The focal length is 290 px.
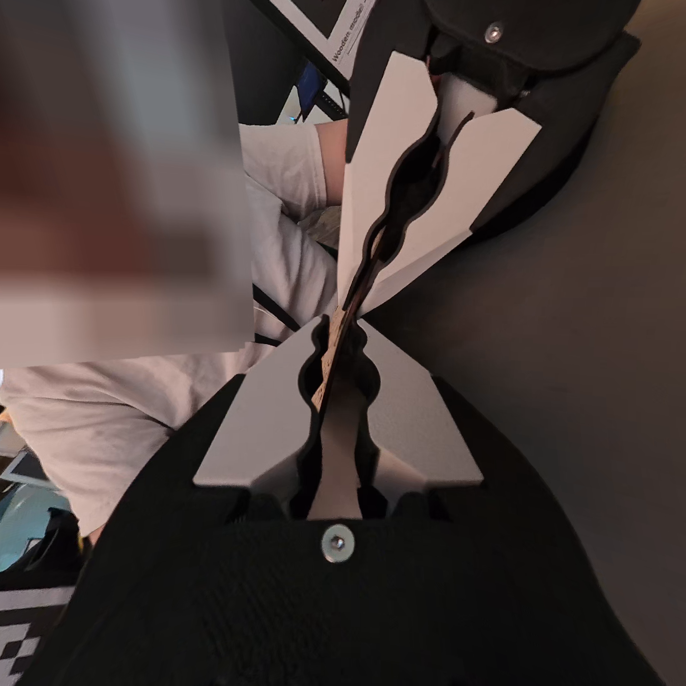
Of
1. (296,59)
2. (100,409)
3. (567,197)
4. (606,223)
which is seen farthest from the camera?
(296,59)

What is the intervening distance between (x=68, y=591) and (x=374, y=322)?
0.714 metres

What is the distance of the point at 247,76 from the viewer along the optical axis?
1.488 m

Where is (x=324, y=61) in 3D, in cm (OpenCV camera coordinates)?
(-3.8, -57.2, 58.5)

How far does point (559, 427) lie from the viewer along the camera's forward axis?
11.5 centimetres

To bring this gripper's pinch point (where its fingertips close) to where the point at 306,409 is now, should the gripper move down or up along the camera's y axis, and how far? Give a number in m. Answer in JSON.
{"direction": "down", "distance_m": 0.032}

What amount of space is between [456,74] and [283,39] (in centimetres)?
190.3

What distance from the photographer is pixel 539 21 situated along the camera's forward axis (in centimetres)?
9.7

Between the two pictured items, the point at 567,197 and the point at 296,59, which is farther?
the point at 296,59

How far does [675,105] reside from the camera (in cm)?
12.7

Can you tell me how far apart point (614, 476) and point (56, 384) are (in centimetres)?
40.0

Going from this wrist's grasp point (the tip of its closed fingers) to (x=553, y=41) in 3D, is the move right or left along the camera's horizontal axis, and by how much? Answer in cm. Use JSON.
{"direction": "right", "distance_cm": 7.3}

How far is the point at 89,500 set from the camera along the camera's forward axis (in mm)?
261

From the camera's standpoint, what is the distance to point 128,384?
30.4 centimetres

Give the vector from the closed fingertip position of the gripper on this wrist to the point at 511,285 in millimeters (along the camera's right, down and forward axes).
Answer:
(95, -19, 6)

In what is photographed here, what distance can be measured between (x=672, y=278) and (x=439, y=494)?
12.1cm

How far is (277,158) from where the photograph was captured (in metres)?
0.377

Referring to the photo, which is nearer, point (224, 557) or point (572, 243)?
point (224, 557)

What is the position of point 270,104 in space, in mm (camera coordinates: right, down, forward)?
(-407, -1340, 1617)

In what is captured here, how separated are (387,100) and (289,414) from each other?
0.413 feet

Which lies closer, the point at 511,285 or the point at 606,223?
the point at 606,223

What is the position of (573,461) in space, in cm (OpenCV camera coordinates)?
(8.6, 4.4, 10.7)

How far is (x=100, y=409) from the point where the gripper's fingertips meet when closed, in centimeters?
28.4

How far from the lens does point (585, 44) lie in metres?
0.096

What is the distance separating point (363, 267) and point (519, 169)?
0.231ft

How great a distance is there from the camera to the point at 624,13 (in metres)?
0.092

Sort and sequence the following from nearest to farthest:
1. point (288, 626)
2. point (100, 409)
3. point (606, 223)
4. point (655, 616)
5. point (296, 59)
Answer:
point (288, 626), point (655, 616), point (606, 223), point (100, 409), point (296, 59)
